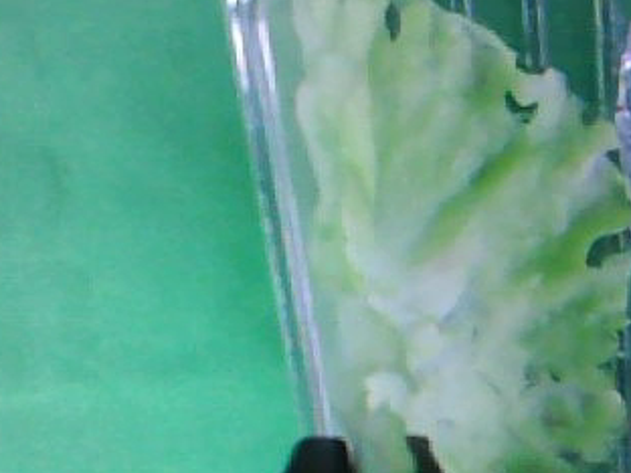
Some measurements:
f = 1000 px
The spot at (354, 25) has a depth from the camera of 15.0 centimeters.
Looking through the camera, the spot at (536, 180) is about 16.5 centimeters away.
The distance between the lens and the spot at (593, 247) is 16.9 centimeters.
The spot at (79, 142) has a depth from the camera of 17.1 centimeters.
